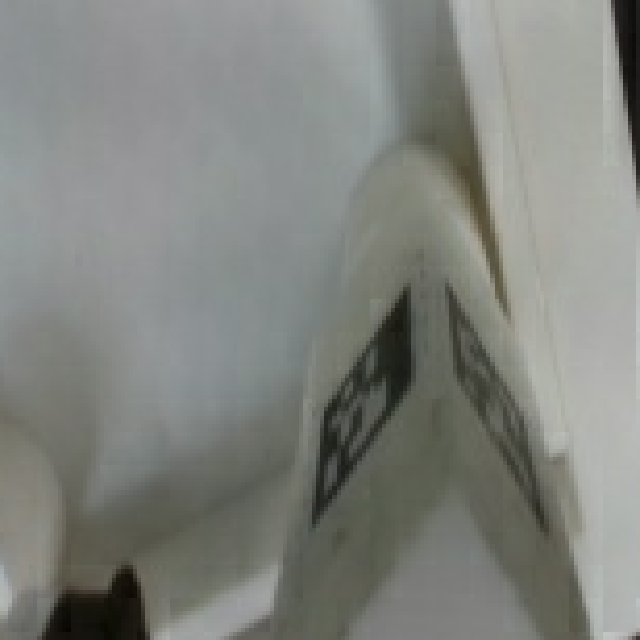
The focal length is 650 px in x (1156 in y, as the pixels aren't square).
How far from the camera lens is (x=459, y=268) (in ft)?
0.38

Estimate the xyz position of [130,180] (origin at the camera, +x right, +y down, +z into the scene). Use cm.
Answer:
(-4.5, -1.9, 16.3)

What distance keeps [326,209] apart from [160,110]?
0.135ft

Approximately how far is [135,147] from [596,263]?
10.6 cm

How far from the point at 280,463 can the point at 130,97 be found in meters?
0.06

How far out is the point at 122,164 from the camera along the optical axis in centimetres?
16.2

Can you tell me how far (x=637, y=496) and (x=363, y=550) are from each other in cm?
9.2

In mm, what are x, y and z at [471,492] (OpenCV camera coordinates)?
(17, 11, 71)

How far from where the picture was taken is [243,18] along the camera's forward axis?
152mm

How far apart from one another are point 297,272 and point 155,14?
0.154 feet

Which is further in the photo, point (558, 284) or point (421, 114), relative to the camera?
point (421, 114)

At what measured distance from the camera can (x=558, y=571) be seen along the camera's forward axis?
0.09 meters

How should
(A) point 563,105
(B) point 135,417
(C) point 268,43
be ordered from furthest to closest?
(B) point 135,417 → (C) point 268,43 → (A) point 563,105

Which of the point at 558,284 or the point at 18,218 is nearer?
the point at 558,284

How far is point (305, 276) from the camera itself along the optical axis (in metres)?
0.17

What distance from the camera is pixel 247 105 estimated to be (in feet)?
0.51

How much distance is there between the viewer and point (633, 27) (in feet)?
0.48

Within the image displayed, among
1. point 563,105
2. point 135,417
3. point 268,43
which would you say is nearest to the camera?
point 563,105

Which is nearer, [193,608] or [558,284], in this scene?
[558,284]

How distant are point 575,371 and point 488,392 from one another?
0.05 metres

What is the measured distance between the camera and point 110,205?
0.540 feet

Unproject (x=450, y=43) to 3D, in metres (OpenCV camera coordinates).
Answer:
(0.030, -0.036, 0.149)

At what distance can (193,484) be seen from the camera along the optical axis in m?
0.18
